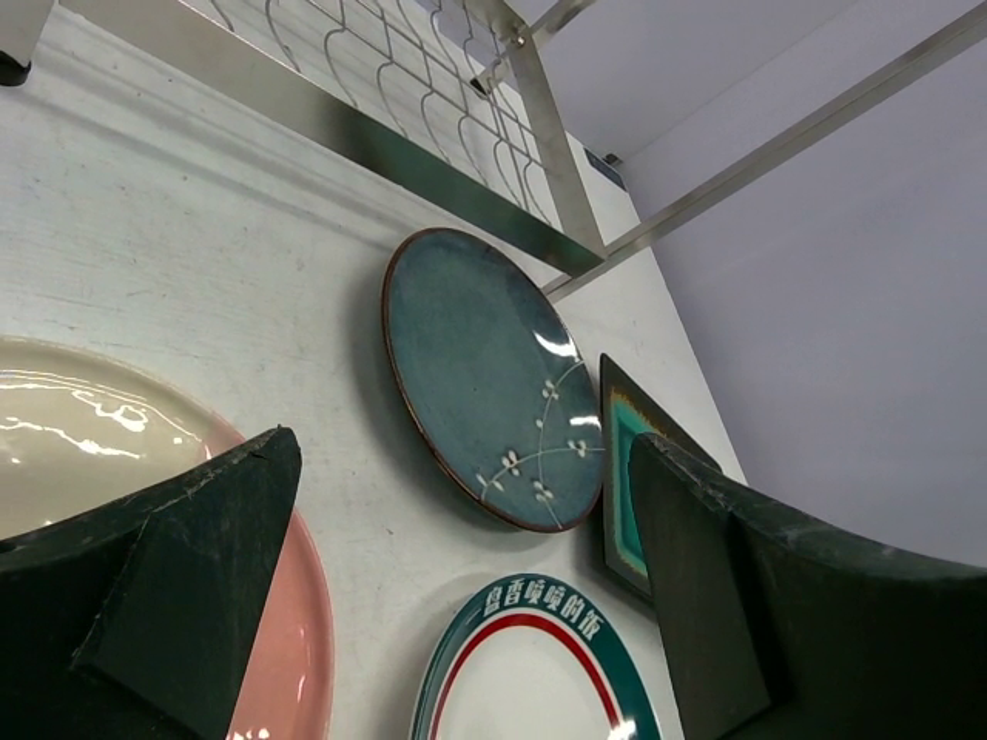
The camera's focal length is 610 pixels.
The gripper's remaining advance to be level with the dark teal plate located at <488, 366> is 0.185 m.
